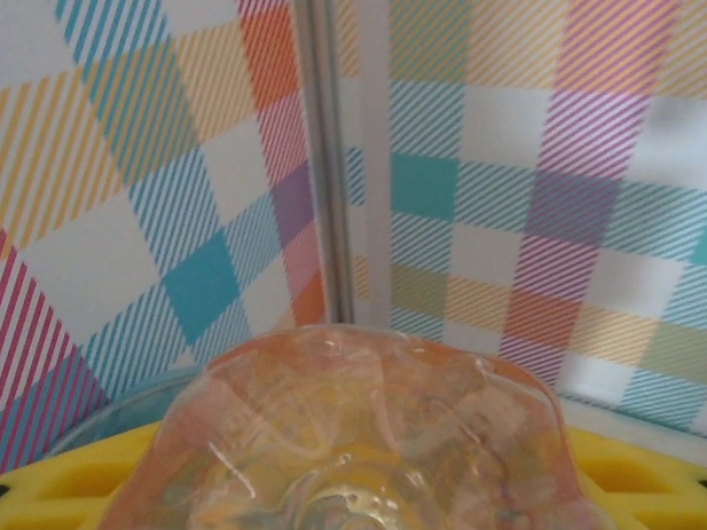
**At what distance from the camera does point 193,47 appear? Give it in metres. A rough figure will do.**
0.36 meters.

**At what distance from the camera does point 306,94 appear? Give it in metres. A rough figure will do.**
0.53 meters.

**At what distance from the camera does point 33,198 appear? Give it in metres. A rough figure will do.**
0.27 meters.

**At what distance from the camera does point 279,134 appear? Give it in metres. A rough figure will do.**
0.50 meters.

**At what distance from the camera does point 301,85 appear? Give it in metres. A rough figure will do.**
0.52 meters.

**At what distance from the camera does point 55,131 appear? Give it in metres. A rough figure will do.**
0.28 meters.

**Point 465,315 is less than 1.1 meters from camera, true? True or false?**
True.

